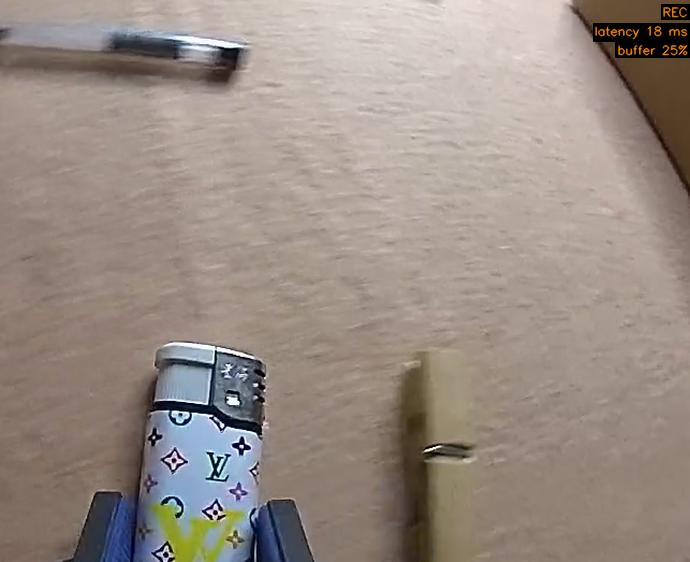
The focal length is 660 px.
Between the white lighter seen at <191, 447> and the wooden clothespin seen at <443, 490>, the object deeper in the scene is the wooden clothespin.
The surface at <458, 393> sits 16 cm from the camera.
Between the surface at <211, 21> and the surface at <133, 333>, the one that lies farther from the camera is the surface at <211, 21>.
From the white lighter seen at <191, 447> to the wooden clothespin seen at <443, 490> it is 6 cm.
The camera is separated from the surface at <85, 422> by 12 cm.
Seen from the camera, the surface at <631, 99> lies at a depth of 27 cm.
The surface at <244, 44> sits 19 cm from the camera.
